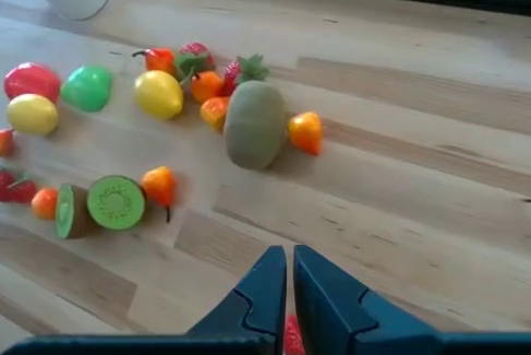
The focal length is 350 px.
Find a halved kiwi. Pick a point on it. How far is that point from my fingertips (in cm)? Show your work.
Where the fingertips would meet: at (294, 256), depth ≈ 10.9 cm
Halved kiwi: at (116, 196), depth ≈ 30.7 cm
Ahead = object depth - fingertip depth = 30.7 - 10.9 = 19.8 cm
Right of the fingertips ≈ -13.6 cm
Down from the fingertips ≈ -1.9 cm
Distance = √(ahead² + right² + down²) = √(19.8² + (-13.6)² + (-1.9)²) = 24.1 cm
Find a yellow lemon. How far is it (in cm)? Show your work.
Pixel: (31, 110)
Edges: (29, 133), (35, 94)
Apparent span = √((35 - 29)² + (133 - 94)²) = 39 px
True span ≈ 4.2 cm
Distance from the camera = focal length × true span / apparent span = 350 × 4.2 / 39 = 37.7 cm
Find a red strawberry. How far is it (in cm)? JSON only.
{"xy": [292, 345], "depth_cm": 27.0}
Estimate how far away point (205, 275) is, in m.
0.305
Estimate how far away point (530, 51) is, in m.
0.269
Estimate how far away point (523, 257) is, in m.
0.244
